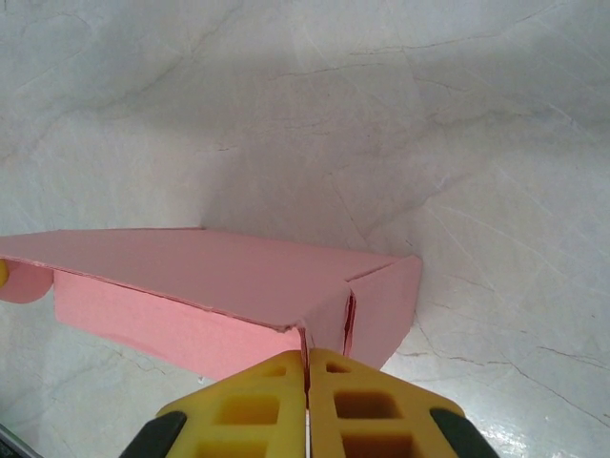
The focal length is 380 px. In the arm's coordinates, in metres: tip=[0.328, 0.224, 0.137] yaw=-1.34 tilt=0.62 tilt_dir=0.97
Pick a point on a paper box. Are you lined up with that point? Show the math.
Paper box: pixel (213, 302)
Going straight down, the gripper lands at: (346, 338)
Offset right in the image ≈ -0.022 m
Offset up in the image ≈ 0.016 m
Image right, in the arm's axes = (cos(yaw), sin(yaw)) = (cos(-1.34), sin(-1.34)) = (0.229, -0.973)
Image up, in the arm's axes = (-sin(yaw), cos(yaw)) = (0.973, 0.229)
Move = offset right * image right + offset up * image up = -0.022 * (0.229, -0.973) + 0.016 * (0.973, 0.229) = (0.011, 0.025) m
Target = tip + move = (0.328, 0.224) + (0.011, 0.025) = (0.339, 0.249) m
Distance to move = sqrt(0.011^2 + 0.025^2) = 0.027 m
Lined up (within 0.02 m)? 0.027 >= 0.02, so no
